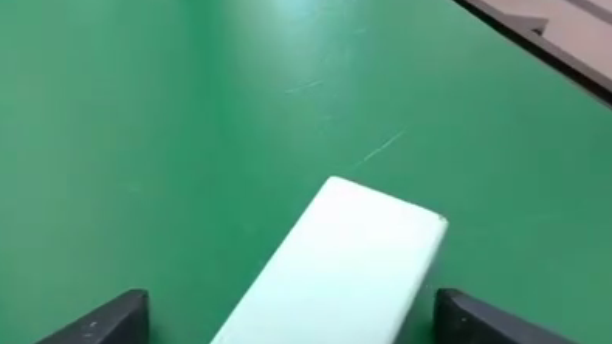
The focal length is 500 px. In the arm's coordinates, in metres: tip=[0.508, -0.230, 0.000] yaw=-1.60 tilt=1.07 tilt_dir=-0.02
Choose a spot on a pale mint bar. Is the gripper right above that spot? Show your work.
Pale mint bar: pixel (315, 323)
Spot straight below the gripper: (290, 321)
Offset right in the picture ≈ 0.003 m
Offset up in the picture ≈ -0.011 m
Picture right, in the arm's axes = (cos(yaw), sin(yaw)) = (cos(-1.60), sin(-1.60)) = (-0.029, -1.000)
Picture up, in the arm's axes = (-sin(yaw), cos(yaw)) = (1.000, -0.029)
Move = offset right × picture right + offset up × picture up = 0.003 × (-0.029, -1.000) + (-0.011) × (1.000, -0.029) = (-0.011, -0.003) m
Goal = tip + move = (0.508, -0.230) + (-0.011, -0.003) = (0.497, -0.233) m
Length of the move = √((-0.011)² + (-0.003)²) = 0.011 m
Lined up (within 0.02 m)? 0.011 < 0.02, so yes
